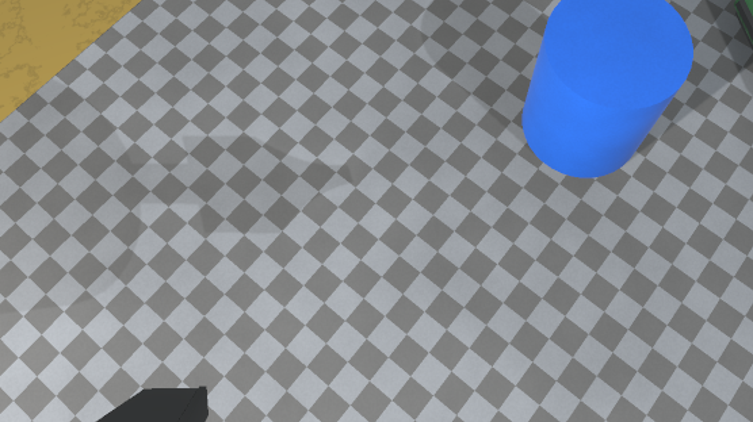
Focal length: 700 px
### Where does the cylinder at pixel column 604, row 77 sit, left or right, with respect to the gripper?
Right.

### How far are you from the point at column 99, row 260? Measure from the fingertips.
19.4 centimetres.

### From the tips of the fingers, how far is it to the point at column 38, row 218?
21.7 centimetres.

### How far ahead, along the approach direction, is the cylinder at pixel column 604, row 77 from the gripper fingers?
11.9 centimetres.

